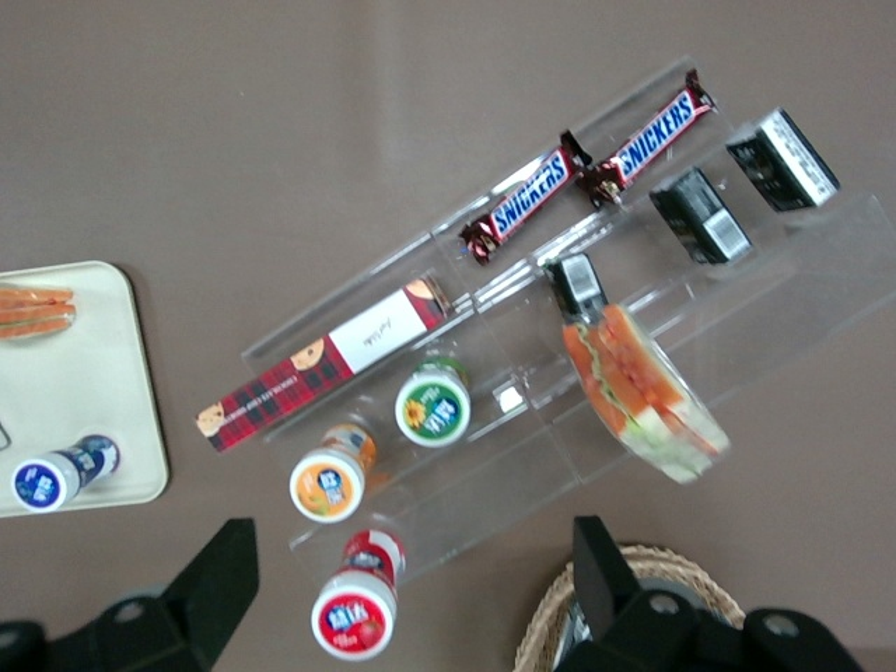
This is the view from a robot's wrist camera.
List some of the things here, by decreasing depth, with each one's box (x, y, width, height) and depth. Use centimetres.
1. white tray: [0, 260, 168, 257], 58.4 cm
2. clear plastic tray: [244, 60, 652, 522], 56.7 cm
3. wicker basket: [514, 545, 231, 127], 56.5 cm
4. blue labeled bottle: [13, 435, 106, 77], 51.1 cm
5. chocolate candy bar: [459, 132, 133, 133], 50.5 cm
6. chocolate candy bar: [577, 70, 137, 134], 49.3 cm
7. chocolate candy bar: [196, 277, 252, 174], 46.1 cm
8. orange labeled bottle: [290, 423, 87, 101], 41.1 cm
9. chocolate candy bar: [545, 253, 63, 70], 40.9 cm
10. chocolate candy bar: [650, 168, 102, 97], 39.7 cm
11. chocolate candy bar: [727, 108, 113, 103], 39.3 cm
12. packaged sandwich: [546, 255, 183, 228], 34.2 cm

